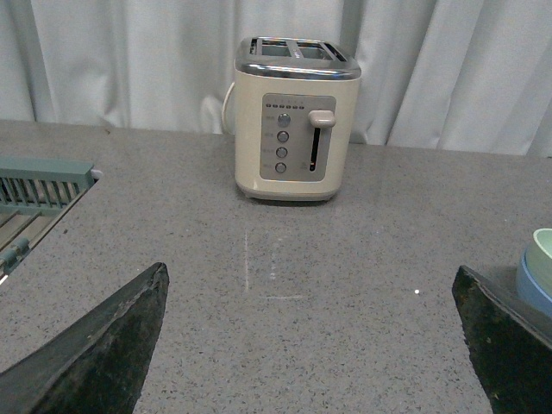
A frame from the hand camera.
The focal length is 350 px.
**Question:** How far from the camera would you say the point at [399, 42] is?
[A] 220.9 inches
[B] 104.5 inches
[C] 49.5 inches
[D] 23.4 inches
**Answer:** D

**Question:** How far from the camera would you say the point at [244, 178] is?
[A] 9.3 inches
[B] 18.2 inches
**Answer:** B

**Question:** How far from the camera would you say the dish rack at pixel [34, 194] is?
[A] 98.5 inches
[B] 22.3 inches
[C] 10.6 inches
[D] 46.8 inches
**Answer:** B

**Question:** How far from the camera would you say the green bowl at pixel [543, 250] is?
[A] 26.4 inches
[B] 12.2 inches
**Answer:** B

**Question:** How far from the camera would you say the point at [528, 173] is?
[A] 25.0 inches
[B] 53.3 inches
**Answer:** A

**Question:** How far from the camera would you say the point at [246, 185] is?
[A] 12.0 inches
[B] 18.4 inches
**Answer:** B

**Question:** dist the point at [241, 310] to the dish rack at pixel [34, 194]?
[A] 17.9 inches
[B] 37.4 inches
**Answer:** A

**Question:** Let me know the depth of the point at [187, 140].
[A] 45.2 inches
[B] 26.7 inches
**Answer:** B

